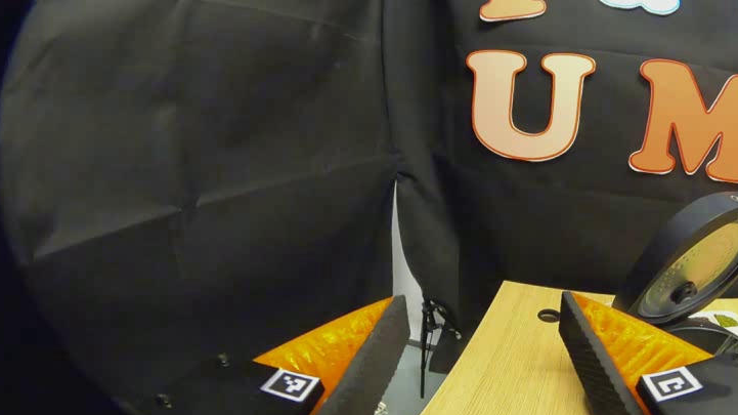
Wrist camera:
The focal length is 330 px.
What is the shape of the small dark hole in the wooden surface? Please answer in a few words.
Round.
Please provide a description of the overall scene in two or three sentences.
Two gripper fingers with orange inner parts and black-and-white markers extend into the view from the bottom. Behind them is a black fabric backdrop decorated with large orange letters, including a U and an M. A light wooden surface stands at the lower right, with a dark-rimmed object at its far right side.
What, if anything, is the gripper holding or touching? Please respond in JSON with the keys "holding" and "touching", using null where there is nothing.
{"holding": null, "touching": null}
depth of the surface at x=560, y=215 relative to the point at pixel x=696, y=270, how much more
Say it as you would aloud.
fifty centimetres
